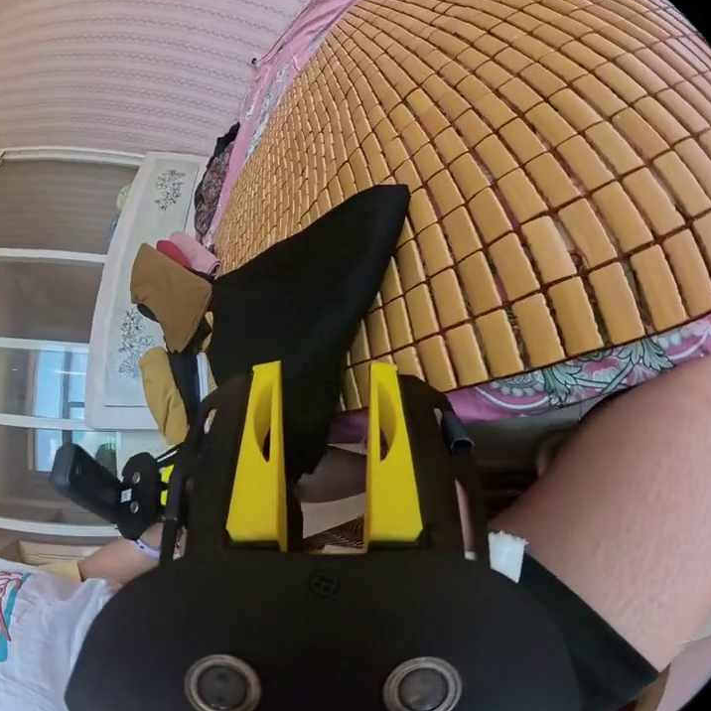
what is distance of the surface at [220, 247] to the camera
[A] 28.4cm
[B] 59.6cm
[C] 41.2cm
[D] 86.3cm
D
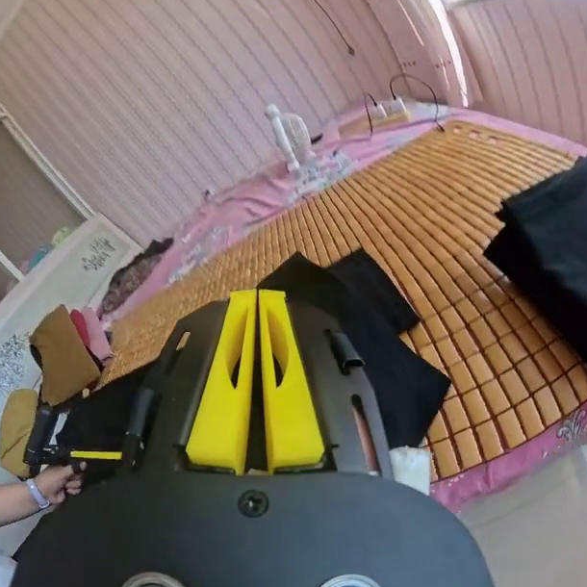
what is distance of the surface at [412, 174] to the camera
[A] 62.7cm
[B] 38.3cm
A
